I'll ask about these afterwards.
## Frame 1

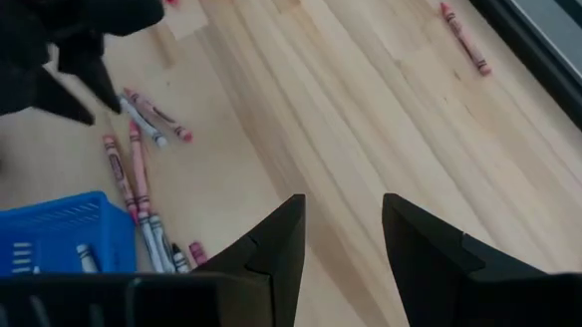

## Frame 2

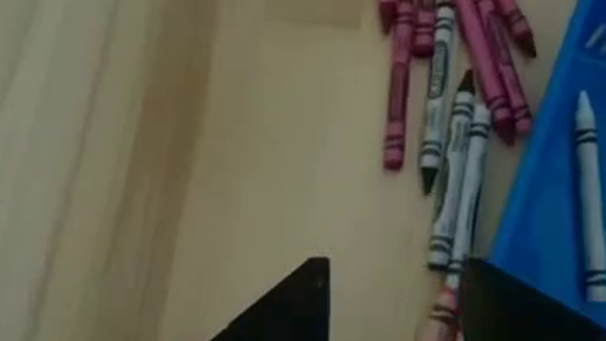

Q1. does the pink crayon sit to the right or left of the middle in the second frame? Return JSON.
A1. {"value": "right"}

